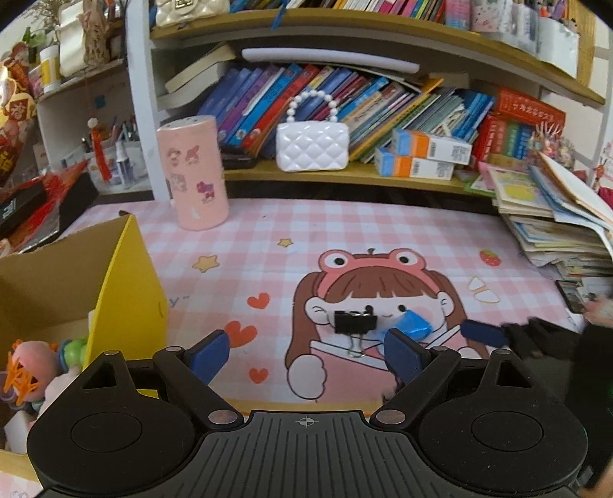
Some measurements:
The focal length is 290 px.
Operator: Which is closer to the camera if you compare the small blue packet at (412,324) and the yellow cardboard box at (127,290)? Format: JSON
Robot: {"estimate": "yellow cardboard box"}
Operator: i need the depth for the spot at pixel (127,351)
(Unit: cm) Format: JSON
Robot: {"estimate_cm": 15.8}
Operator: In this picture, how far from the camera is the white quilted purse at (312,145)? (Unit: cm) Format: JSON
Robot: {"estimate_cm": 44.5}
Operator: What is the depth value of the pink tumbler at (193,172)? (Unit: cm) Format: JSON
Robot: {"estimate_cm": 34.9}
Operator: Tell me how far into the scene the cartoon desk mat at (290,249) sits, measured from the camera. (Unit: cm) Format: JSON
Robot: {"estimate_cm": 37.1}
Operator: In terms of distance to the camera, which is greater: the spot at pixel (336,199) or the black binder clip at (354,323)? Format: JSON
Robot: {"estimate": "spot at pixel (336,199)"}
